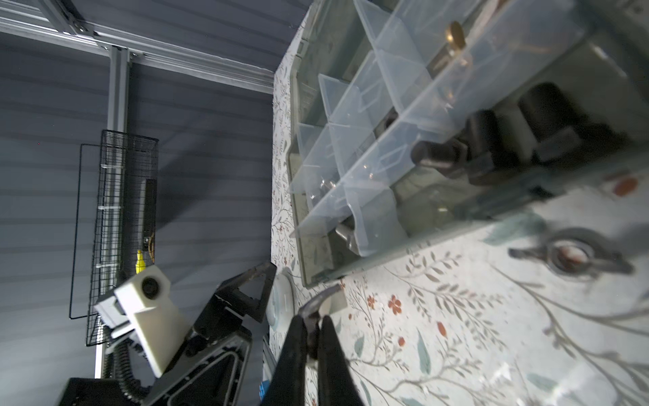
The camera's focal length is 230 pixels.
point (278, 43) camera depth = 23 inches.
point (405, 342) camera depth = 8 inches.
point (349, 143) range from camera = 9 inches.
camera depth of point (407, 269) = 8 inches.
point (456, 58) camera depth = 4 inches.
est. distance point (582, 217) to point (158, 70) = 32 inches.
real distance point (405, 342) to point (278, 43) = 25 inches.
closer one (point (582, 217), point (158, 70)) = Point (582, 217).
